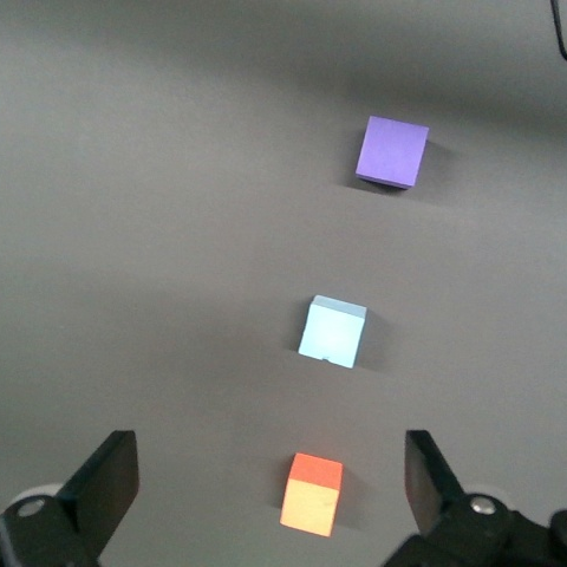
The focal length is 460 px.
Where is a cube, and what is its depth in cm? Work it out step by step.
Location: (334, 321)
Endpoints: (306, 324), (359, 337)
Apparent size = √((359 - 306)² + (337 - 324)²) = 55 px
Real size ≈ 5.8 cm
Distance from the camera = focal length · real size / apparent size = 460 · 5.8 / 55 = 48.5 cm
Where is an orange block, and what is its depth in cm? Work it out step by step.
Location: (314, 484)
Endpoints: (286, 488), (336, 500)
Apparent size = √((336 - 286)² + (500 - 488)²) = 51 px
Real size ≈ 6.1 cm
Distance from the camera = focal length · real size / apparent size = 460 · 6.1 / 51 = 55.0 cm
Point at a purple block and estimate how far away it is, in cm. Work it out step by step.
Location: (392, 148)
Endpoints: (384, 183), (399, 122)
Apparent size = √((399 - 384)² + (183 - 122)²) = 63 px
Real size ≈ 6.3 cm
Distance from the camera = focal length · real size / apparent size = 460 · 6.3 / 63 = 46.0 cm
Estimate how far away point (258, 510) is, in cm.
61.2
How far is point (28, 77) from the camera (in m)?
0.58
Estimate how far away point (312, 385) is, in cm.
57.5
